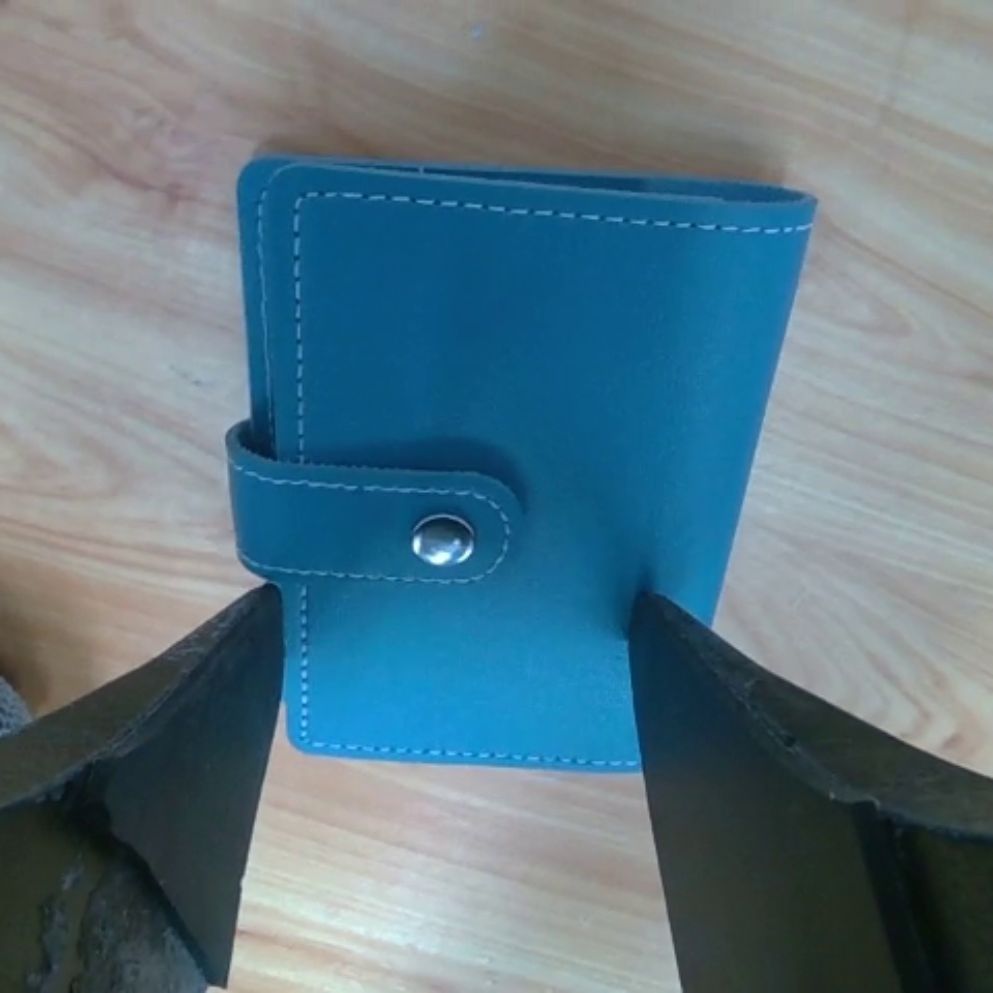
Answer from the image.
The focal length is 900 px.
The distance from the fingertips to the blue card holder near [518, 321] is 0.05 m.
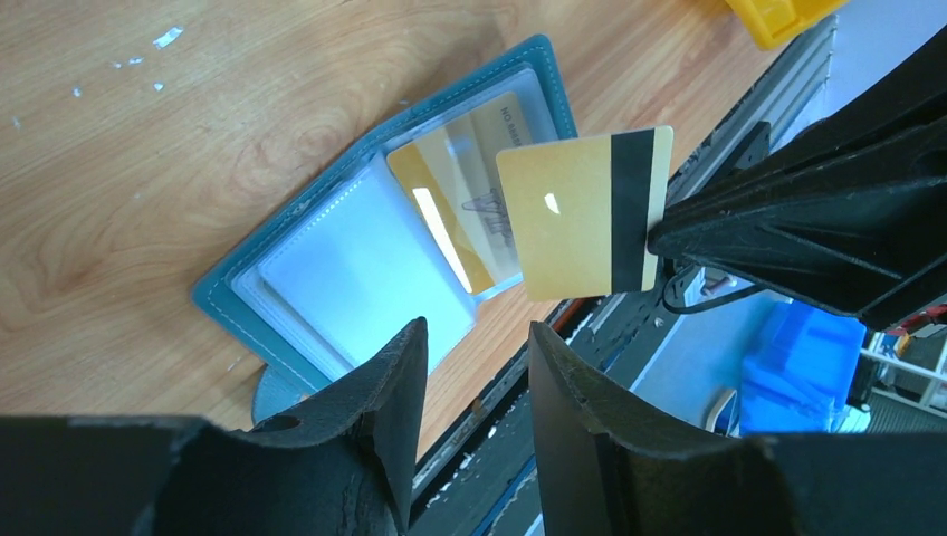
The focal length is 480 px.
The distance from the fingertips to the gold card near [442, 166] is 0.07 m.
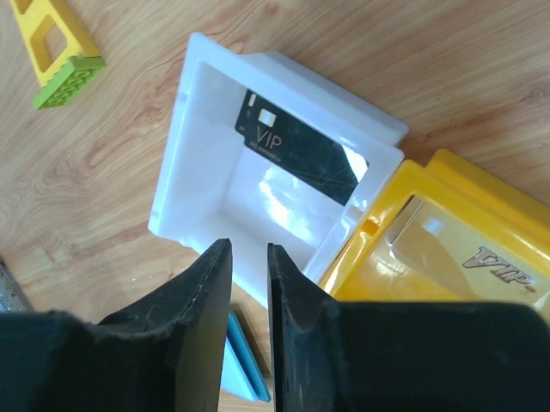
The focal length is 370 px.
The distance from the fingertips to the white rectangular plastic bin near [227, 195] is 0.15 m.
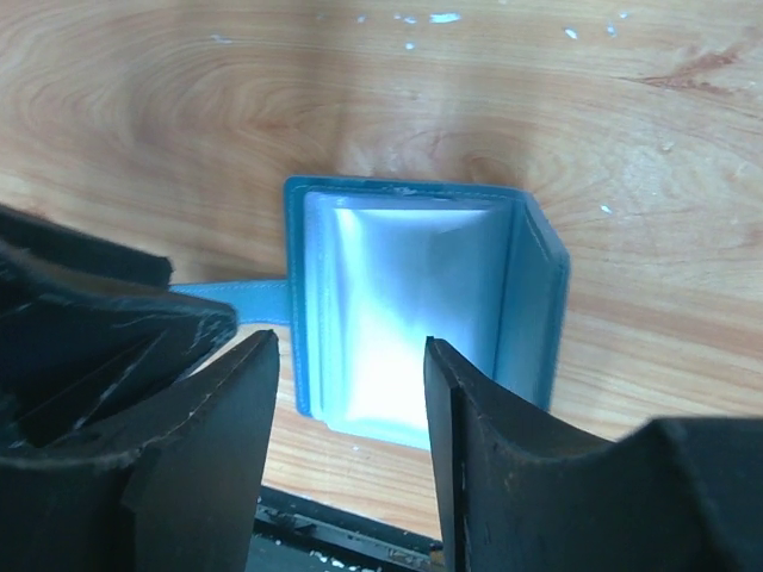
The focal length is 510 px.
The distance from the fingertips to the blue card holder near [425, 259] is 0.04 m.
